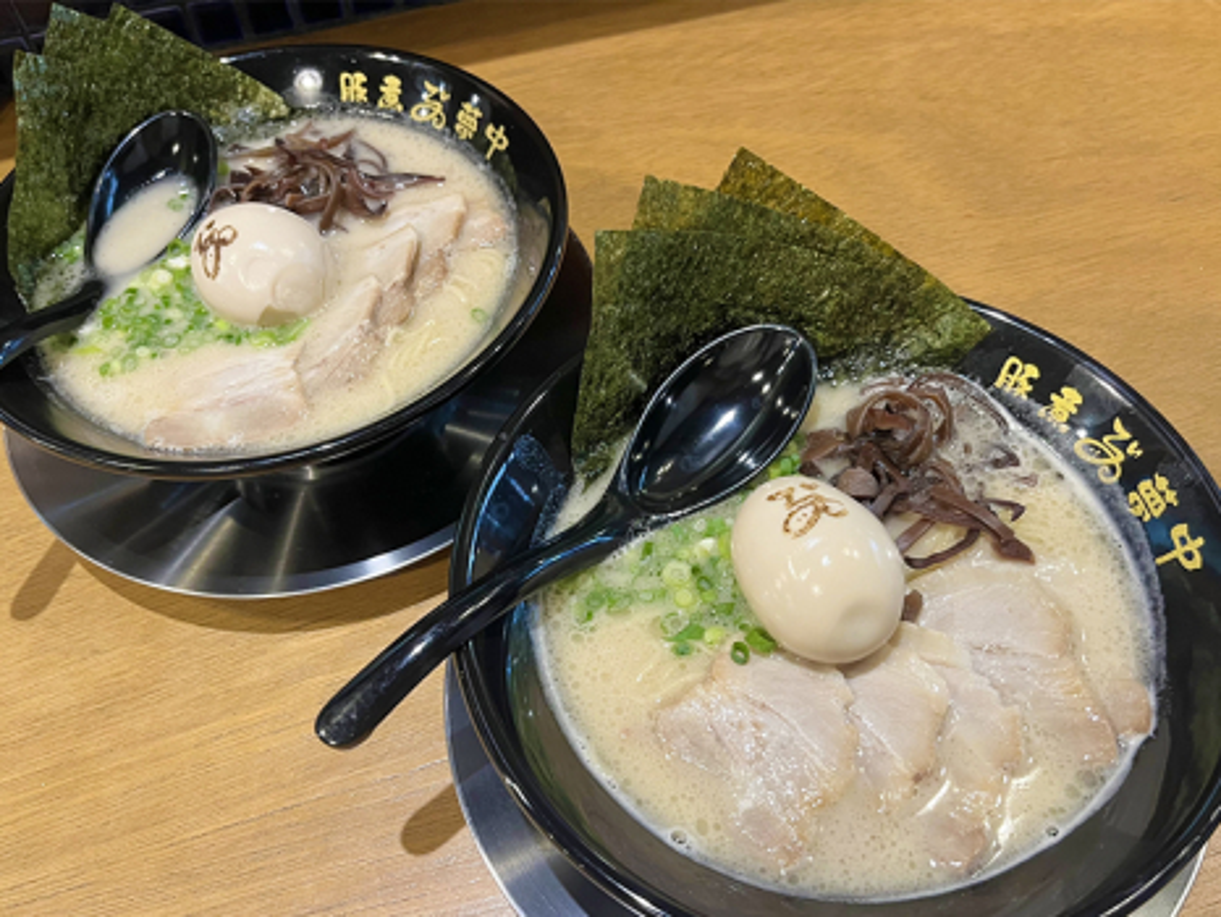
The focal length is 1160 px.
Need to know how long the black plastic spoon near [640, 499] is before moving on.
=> 177 millimetres.
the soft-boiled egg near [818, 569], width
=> 48 millimetres.
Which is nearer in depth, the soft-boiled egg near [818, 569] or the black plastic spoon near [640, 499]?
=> The soft-boiled egg.
